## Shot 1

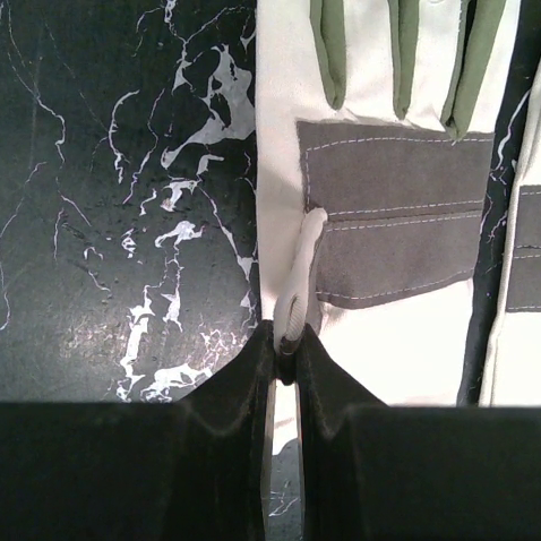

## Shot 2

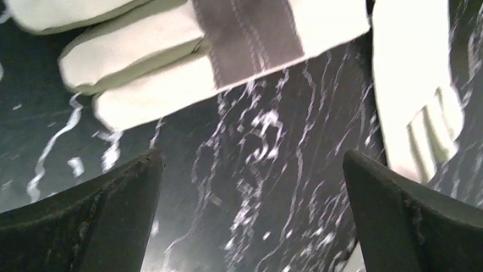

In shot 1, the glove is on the right.
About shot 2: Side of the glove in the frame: right.
